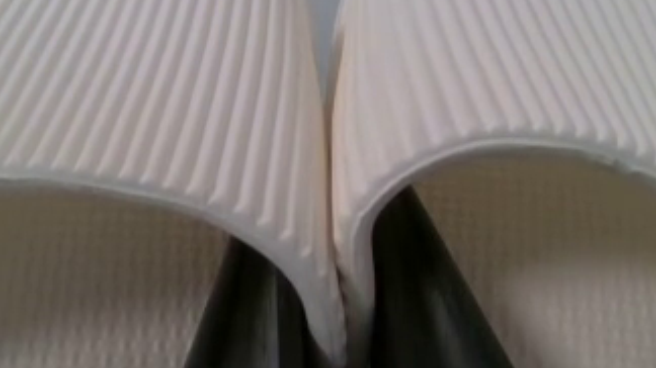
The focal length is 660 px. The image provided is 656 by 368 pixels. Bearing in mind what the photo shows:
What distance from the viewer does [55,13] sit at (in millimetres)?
110

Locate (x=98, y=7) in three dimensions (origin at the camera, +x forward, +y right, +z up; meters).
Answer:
(0.113, -0.040, 0.031)

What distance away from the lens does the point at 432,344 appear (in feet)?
0.272

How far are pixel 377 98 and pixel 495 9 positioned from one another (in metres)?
0.030

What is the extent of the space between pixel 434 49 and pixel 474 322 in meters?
0.048

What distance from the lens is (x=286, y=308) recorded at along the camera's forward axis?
8.7 cm

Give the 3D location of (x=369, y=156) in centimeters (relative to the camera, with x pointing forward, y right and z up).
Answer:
(9.7, 0.6, 0.4)

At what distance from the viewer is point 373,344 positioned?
9.3 centimetres

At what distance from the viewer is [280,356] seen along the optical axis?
0.266 feet

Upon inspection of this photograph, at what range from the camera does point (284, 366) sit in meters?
0.079

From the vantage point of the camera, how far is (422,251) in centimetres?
9.4

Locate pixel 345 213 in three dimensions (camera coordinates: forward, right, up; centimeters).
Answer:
(9.4, 0.2, -0.4)

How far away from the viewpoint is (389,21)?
12.4 cm

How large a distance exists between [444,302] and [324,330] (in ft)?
0.053

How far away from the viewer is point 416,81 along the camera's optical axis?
10.6 cm
